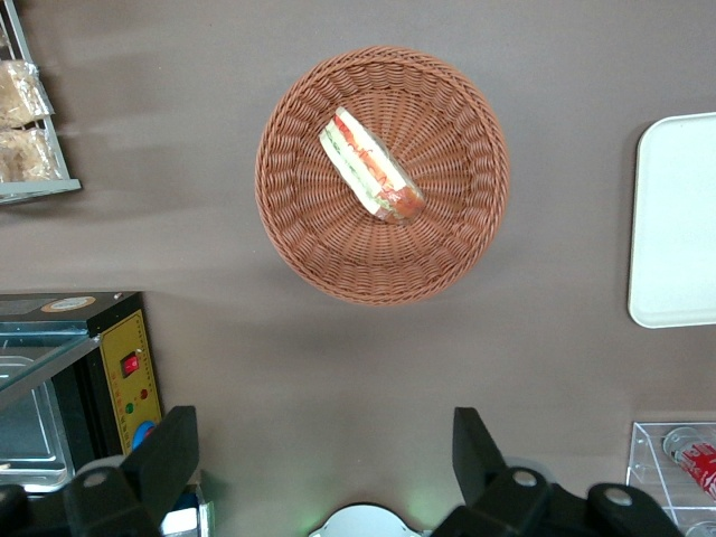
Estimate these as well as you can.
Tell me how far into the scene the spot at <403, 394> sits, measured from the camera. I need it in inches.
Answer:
about 24.9 inches
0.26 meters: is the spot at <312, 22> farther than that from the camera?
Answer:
yes
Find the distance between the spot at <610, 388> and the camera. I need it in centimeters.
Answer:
about 60.9 centimeters
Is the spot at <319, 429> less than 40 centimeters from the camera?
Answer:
no
